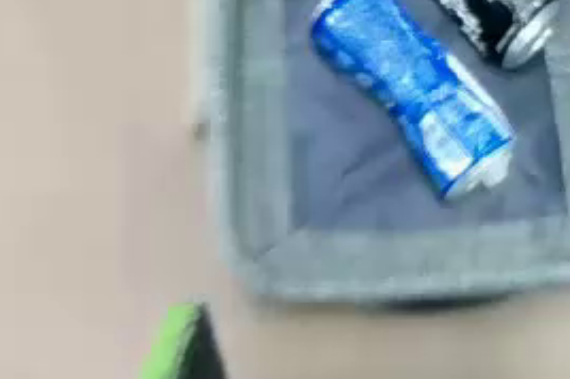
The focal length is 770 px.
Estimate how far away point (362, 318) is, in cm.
42.4
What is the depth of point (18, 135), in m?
0.45
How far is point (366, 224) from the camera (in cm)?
43.2
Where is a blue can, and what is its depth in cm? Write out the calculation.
Location: (411, 86)
Opposite edges: (387, 111), (451, 56)
Size in pixels = sqrt((451 - 387)^2 + (111 - 56)^2) = 84 px
Actual size: about 4.8 cm
Depth = focal length * actual size / size in pixels = 770 * 4.8 / 84 = 44.0 cm
